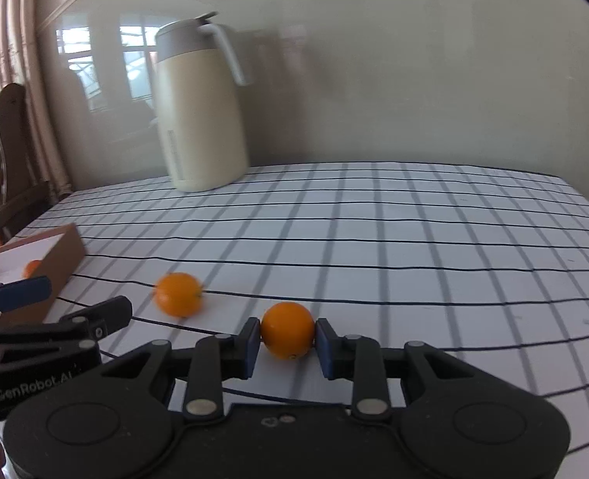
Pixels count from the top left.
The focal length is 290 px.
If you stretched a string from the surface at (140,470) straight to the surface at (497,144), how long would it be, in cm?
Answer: 56.9 cm
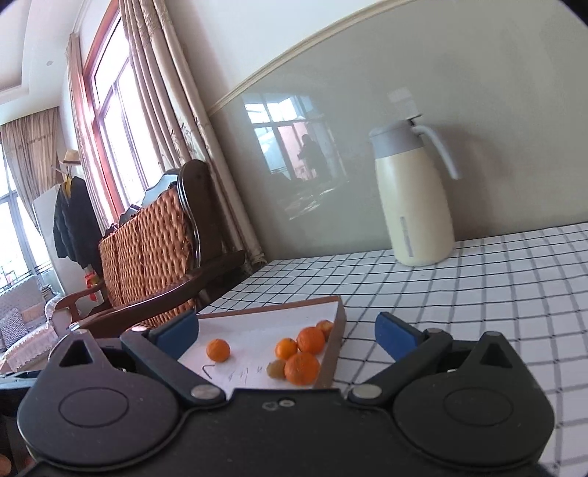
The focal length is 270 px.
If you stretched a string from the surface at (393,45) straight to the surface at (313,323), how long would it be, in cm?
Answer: 59.0 cm
